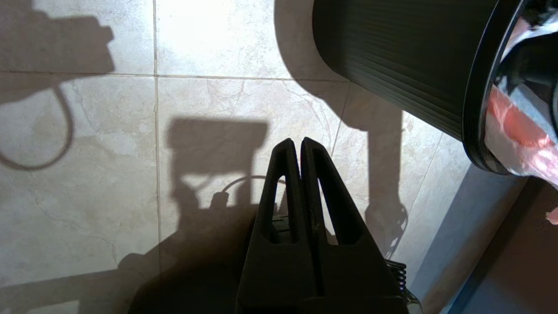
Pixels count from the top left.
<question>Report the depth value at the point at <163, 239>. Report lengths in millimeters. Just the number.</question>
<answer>493</answer>
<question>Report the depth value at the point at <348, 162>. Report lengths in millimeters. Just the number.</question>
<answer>593</answer>
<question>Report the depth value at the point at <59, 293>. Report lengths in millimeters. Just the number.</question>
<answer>459</answer>
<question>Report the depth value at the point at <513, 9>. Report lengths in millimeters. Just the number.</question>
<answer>215</answer>
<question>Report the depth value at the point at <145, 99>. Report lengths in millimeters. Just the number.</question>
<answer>382</answer>
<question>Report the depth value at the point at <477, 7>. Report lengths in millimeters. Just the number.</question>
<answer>233</answer>
